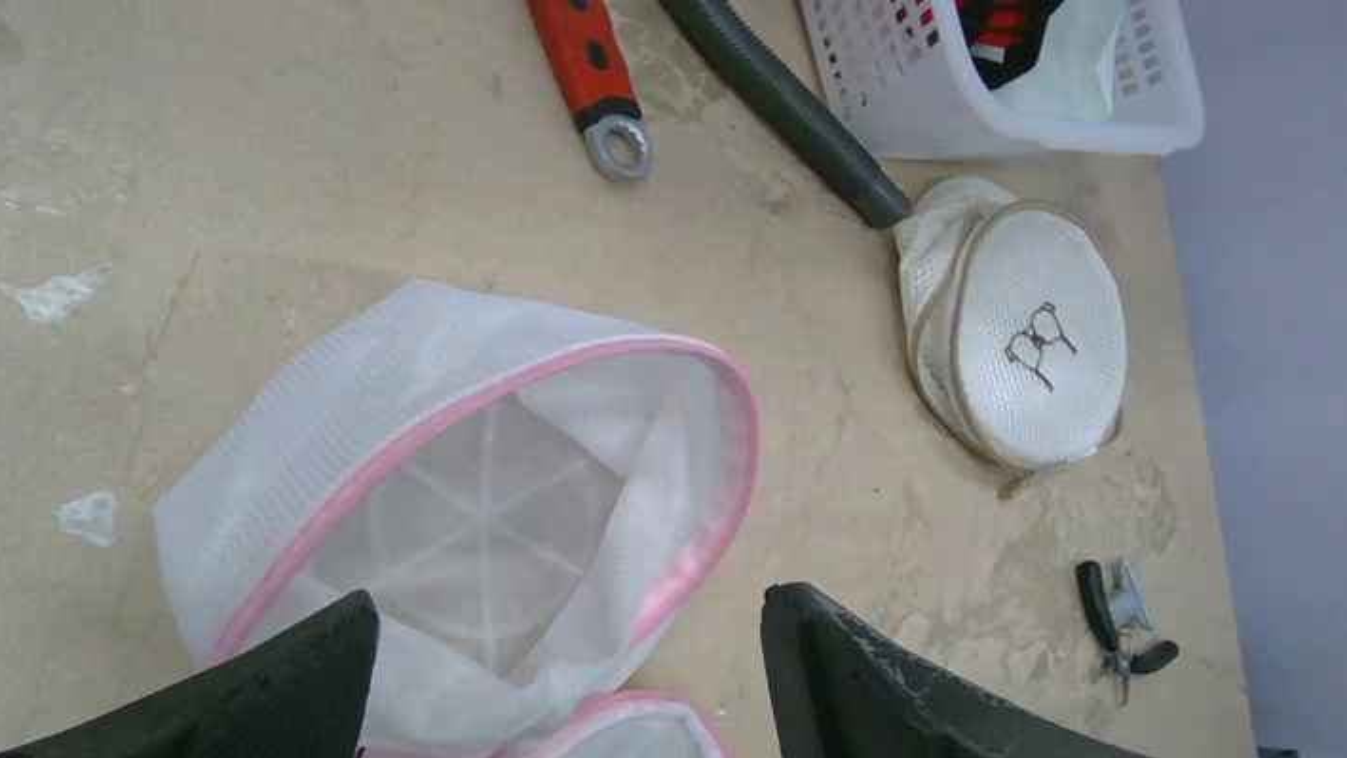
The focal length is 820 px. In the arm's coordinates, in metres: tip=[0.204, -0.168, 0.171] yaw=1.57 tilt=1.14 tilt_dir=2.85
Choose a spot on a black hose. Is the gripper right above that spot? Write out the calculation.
Black hose: at (734, 52)
Spot straight below the gripper: (351, 626)
Offset right in the picture ≈ 0.160 m
Offset up in the picture ≈ 0.285 m
Picture right, in the arm's axes = (cos(yaw), sin(yaw)) = (cos(1.57), sin(1.57)) = (0.001, 1.000)
Picture up, in the arm's axes = (-sin(yaw), cos(yaw)) = (-1.000, 0.001)
Move = offset right × picture right + offset up × picture up = 0.160 × (0.001, 1.000) + 0.285 × (-1.000, 0.001) = (-0.285, 0.160) m
New position = tip + move = (0.204, -0.168) + (-0.285, 0.160) = (-0.081, -0.008) m
Length of the move = √((-0.285)² + 0.160²) = 0.327 m
Lined up (within 0.02 m)? 0.327 ≥ 0.02, so no
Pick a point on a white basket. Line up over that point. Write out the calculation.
White basket: at (912, 103)
Spot straight below the gripper: (351, 626)
Offset right in the picture ≈ 0.233 m
Offset up in the picture ≈ 0.255 m
Picture right, in the arm's axes = (cos(yaw), sin(yaw)) = (cos(1.57), sin(1.57)) = (0.001, 1.000)
Picture up, in the arm's axes = (-sin(yaw), cos(yaw)) = (-1.000, 0.001)
Move = offset right × picture right + offset up × picture up = 0.233 × (0.001, 1.000) + 0.255 × (-1.000, 0.001) = (-0.255, 0.233) m
New position = tip + move = (0.204, -0.168) + (-0.255, 0.233) = (-0.051, 0.065) m
Length of the move = √((-0.255)² + 0.233²) = 0.345 m
Lined up before moving (within 0.02 m)? 0.345 ≥ 0.02, so no
